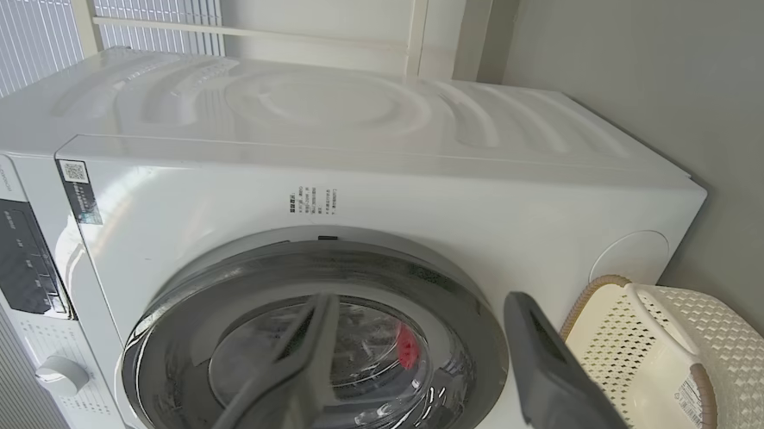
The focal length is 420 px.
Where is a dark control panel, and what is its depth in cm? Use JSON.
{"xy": [13, 253], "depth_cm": 42.5}
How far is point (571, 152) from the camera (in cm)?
54.3
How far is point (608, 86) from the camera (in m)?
0.726
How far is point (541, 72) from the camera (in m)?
0.957
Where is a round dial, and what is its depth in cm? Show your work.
Position in the image: (61, 375)
Opposite edges: (46, 360), (78, 391)
Size in the image = sqrt((78 - 46)^2 + (391 - 360)^2) = 45 px
Actual size: about 5.5 cm
Depth = focal length * actual size / size in the image = 420 * 5.5 / 45 = 51.3 cm
